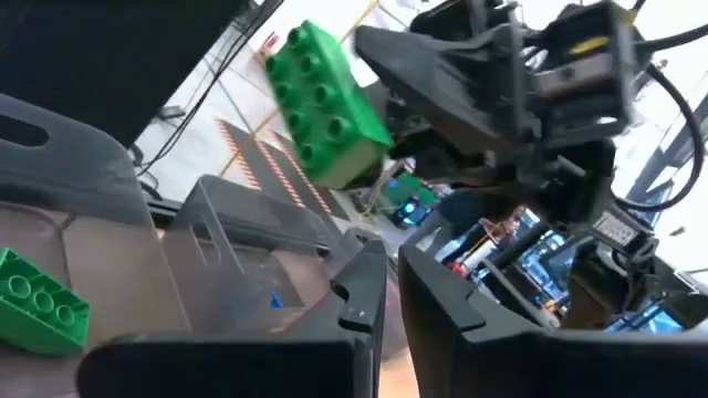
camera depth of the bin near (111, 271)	25cm
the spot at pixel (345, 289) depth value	7cm
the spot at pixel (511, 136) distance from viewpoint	16cm
